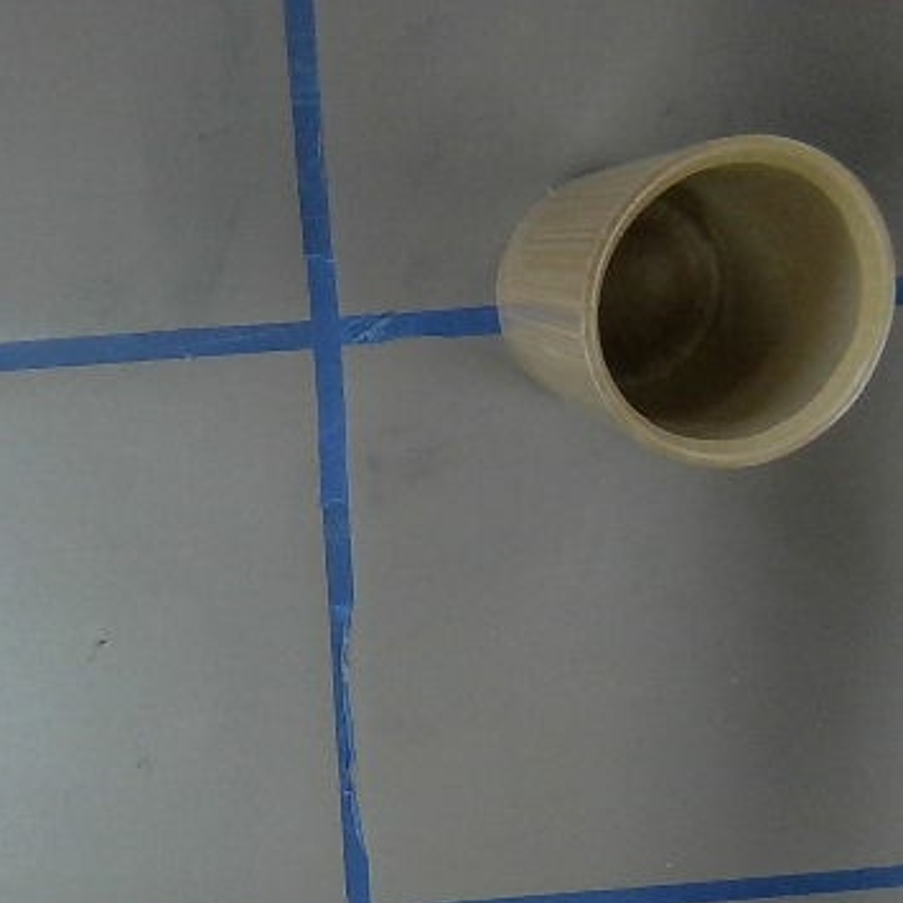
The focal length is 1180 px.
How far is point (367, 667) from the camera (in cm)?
46.1
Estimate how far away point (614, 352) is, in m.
0.419
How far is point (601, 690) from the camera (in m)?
0.467
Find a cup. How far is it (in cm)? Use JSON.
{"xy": [700, 293], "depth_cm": 40.9}
